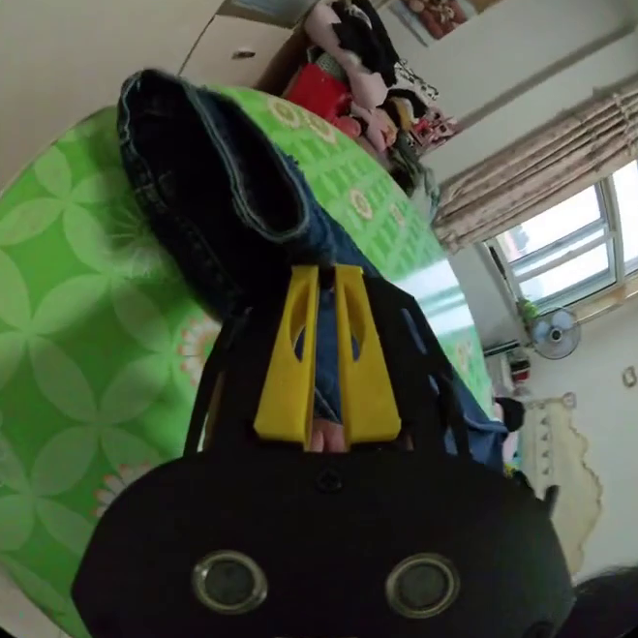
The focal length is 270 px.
Q: What's the camera depth reading for the spot at 368,235 in m? Tell me briefly.
A: Close to 0.464 m.
Q: Camera distance of the spot at 534,440 in m? Tell me briefly.
A: Looks like 2.134 m.
Q: Find which of the spot at 485,88 and the spot at 384,55 lies farther from the camera. Tell me briefly.
A: Probably the spot at 485,88.
Q: Which of these two is further from the camera: the spot at 434,98, the spot at 287,53? Answer in a sentence.
A: That's the spot at 434,98.
Q: What is the depth value of the spot at 466,102 in m? Tell me briefly.
A: 1.320 m, roughly.
Q: Compute the norm of the vector from the spot at 485,88 to the spot at 384,55. Use m. Tell me briefly.
A: About 1.264 m apart.
Q: How far off is the spot at 287,53 from the spot at 466,102 in m? Tell me briefly.
A: roughly 1.401 m
